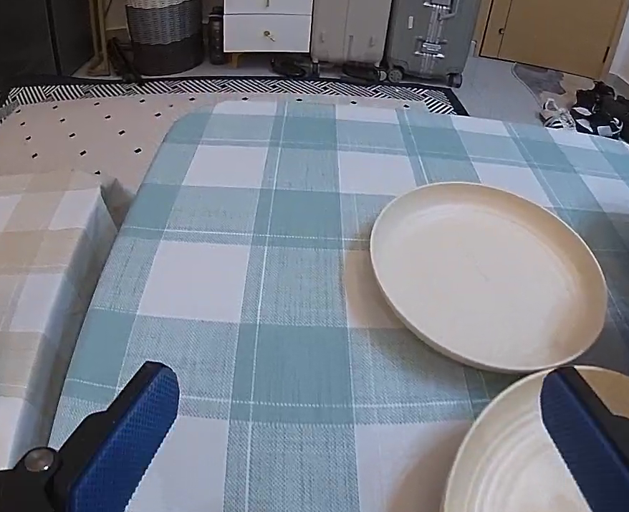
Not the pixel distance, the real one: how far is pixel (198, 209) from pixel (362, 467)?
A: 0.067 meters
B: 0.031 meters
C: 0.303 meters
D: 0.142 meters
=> C
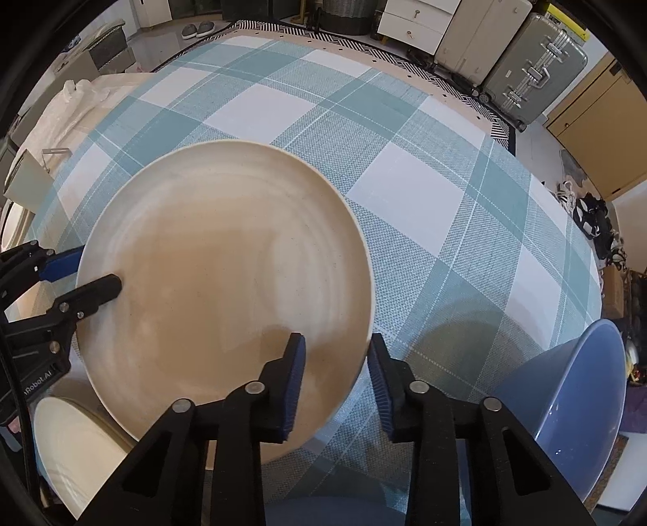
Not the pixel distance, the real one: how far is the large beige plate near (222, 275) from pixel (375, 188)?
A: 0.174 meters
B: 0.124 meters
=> B
